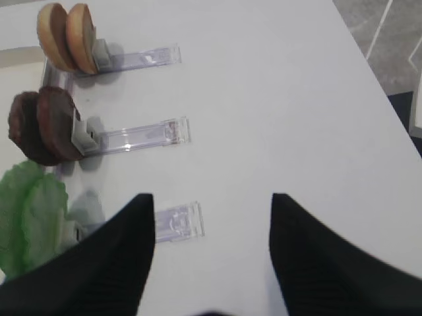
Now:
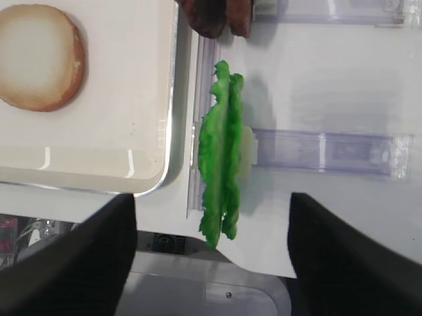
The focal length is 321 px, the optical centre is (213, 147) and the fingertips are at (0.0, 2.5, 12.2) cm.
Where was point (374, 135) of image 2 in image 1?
[173, 209]
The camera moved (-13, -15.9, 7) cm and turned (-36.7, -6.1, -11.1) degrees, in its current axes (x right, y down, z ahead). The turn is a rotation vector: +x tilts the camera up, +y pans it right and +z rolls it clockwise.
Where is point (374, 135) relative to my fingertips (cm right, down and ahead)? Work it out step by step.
In image 1: (173, 209)
Lens distortion: small
Without the rotation = (173, 209) rotated by (36.7, 6.1, 11.1) degrees = (216, -13)
Disparity in x = 216 − 374 = -158 px
Pixels from centre = 216 − 213 = 3 px
Depth = (focal length × move right − pixels from centre × move ahead) / disparity = (321 × (-13) − 3 × 7) / (-158) = (-4173 − 21) / (-158) = -4194 / (-158) = 26.5 cm
Right of the camera = (x − centre x) × depth / focal length = (374 − 213) × 26.5 / 321 = 13.3 cm
Down from the camera = (y − centre y) × depth / focal length = (135 − 147) × 26.5 / 321 = -1.0 cm
Offset = (right, down, depth) − fingertips = (13.3, -1.0, 26.5) − (0.0, 2.5, 12.2) = (13.3, -3.5, 14.3) cm
Is that point where the fingertips would close? no
